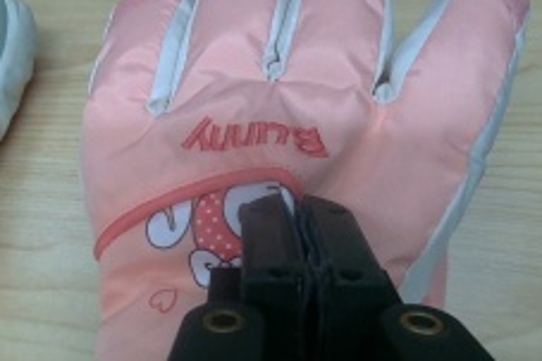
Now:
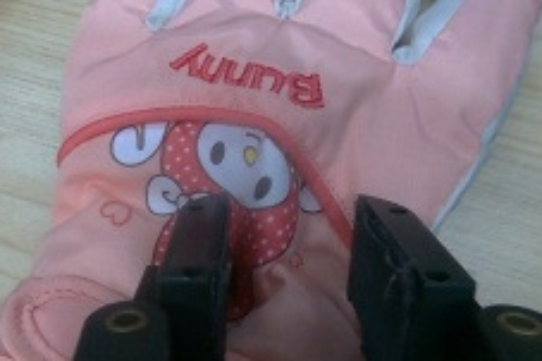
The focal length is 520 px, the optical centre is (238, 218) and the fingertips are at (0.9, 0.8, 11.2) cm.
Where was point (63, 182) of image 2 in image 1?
[108, 274]
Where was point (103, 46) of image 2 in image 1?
[114, 140]
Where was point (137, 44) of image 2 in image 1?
[145, 132]
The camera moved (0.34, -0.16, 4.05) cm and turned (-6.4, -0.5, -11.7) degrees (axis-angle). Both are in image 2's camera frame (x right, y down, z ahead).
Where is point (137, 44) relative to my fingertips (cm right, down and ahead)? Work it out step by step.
In image 1: (145, 132)
Lens distortion: small
Corrected for the turn = (145, 132) rotated by (6.4, 0.5, 11.7) degrees = (173, 54)
Shift in x = 173 - 137 = 36 px
Pixels from centre = 173 - 238 = -65 px
Depth = (focal length * move right - pixels from centre * move ahead) / shift = (520 * 0.34 - (-65) * 4.05) / 36 = (176.8 - (-263.25)) / 36 = 440.05 / 36 = 12.2 cm
Right of the camera = (x - centre x) * depth / focal length = (137 - 238) * 12.2 / 520 = -2.4 cm
Down from the camera = (y - centre y) * depth / focal length = (44 - 218) * 12.2 / 520 = -4.1 cm
From the fingertips = (right, down, depth) - fingertips = (-2.4, -4.1, 12.2) - (0.9, 0.8, 11.2) = (-3.3, -4.9, 1.0) cm
Is that point where the fingertips would close? no
